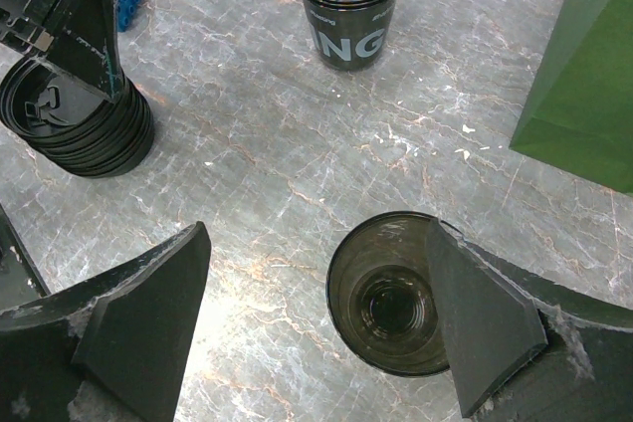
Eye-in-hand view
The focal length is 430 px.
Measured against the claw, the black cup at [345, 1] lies right.
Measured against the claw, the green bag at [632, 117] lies right.
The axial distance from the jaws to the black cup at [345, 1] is 21.3 cm.
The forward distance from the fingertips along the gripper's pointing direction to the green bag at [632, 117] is 12.4 cm.
